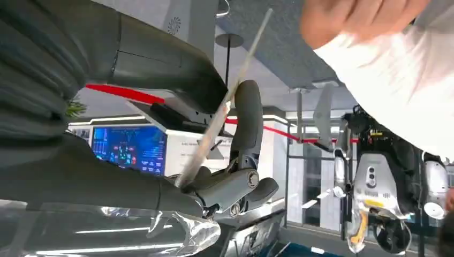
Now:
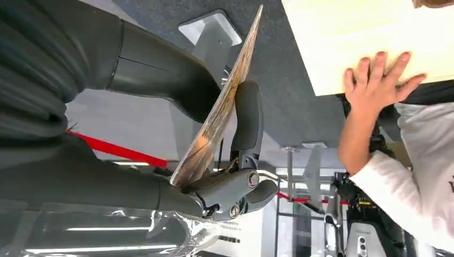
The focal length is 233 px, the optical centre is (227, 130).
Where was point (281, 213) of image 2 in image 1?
[292, 156]
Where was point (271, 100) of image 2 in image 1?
[277, 33]
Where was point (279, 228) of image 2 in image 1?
[289, 171]
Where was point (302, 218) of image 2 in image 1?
[312, 160]
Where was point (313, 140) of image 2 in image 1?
[324, 78]
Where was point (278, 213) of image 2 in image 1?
[288, 156]
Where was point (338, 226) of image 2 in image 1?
[347, 159]
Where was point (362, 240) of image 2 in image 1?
[371, 169]
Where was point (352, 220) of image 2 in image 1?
[362, 151]
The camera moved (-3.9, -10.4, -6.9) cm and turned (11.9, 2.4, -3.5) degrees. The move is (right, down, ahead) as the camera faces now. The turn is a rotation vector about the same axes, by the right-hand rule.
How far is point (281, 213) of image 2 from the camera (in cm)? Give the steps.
In image 1: (292, 156)
Lens distortion: small
Corrected for the turn = (292, 156) rotated by (-11.9, -2.4, 3.5) degrees = (281, 210)
Shift in y = 210 - 213 = -3 px, too small to triangulate
Depth ~ 554.0 cm
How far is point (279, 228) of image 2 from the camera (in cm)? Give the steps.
In image 1: (289, 171)
Lens distortion: small
Corrected for the turn = (289, 171) rotated by (-11.9, -2.4, 3.5) degrees = (278, 227)
Shift in x = 278 - 279 = -1 px, too small to triangulate
Depth ~ 555.2 cm
